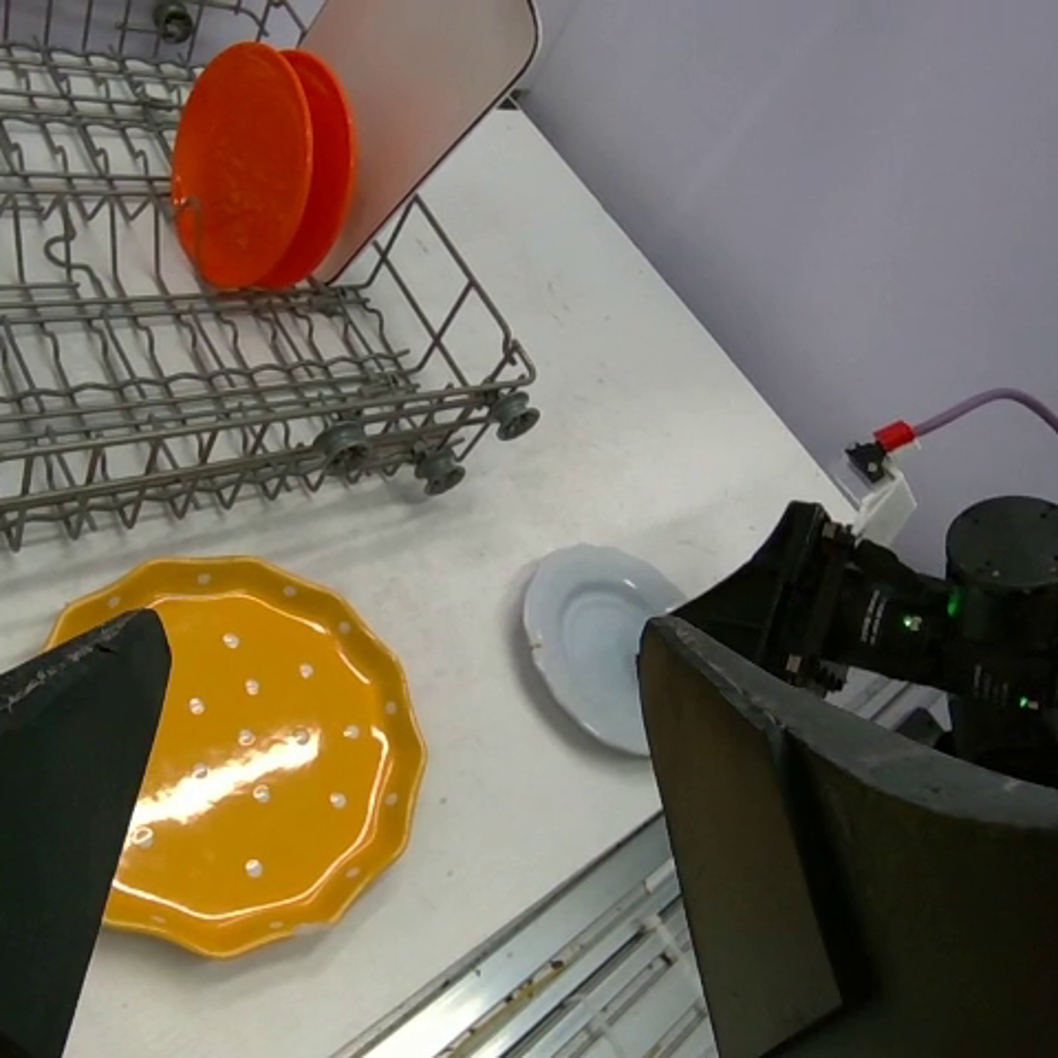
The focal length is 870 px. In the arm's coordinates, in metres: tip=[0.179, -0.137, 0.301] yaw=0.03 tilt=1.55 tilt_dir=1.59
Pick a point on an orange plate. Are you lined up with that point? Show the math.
Orange plate: at (285, 765)
Going straight down, the gripper lands at: (120, 963)
Error right in the image ≈ 0.058 m
Error up in the image ≈ 0.093 m
Image right, in the arm's axes = (cos(yaw), sin(yaw)) = (cos(0.03), sin(0.03)) = (1.000, 0.030)
Image up, in the arm's axes = (-sin(yaw), cos(yaw)) = (-0.030, 1.000)
Move = error right × image right + error up × image up = 0.058 × (1.000, 0.030) + 0.093 × (-0.030, 1.000) = (0.055, 0.095) m
New position = tip + move = (0.179, -0.137) + (0.055, 0.095) = (0.234, -0.042) m
Distance to move = √(0.055² + 0.095²) = 0.110 m
Lined up (within 0.02 m)? 0.110 ≥ 0.02, so no
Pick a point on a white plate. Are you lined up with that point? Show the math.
White plate: at (589, 600)
Going straight down, the gripper lands at: (120, 963)
Error right in the image ≈ 0.250 m
Error up in the image ≈ 0.242 m
Image right, in the arm's axes = (cos(yaw), sin(yaw)) = (cos(0.03), sin(0.03)) = (1.000, 0.030)
Image up, in the arm's axes = (-sin(yaw), cos(yaw)) = (-0.030, 1.000)
Move = error right × image right + error up × image up = 0.250 × (1.000, 0.030) + 0.242 × (-0.030, 1.000) = (0.243, 0.249) m
New position = tip + move = (0.179, -0.137) + (0.243, 0.249) = (0.422, 0.112) m
Distance to move = √(0.243² + 0.249²) = 0.348 m
Lined up (within 0.02 m)? 0.348 ≥ 0.02, so no
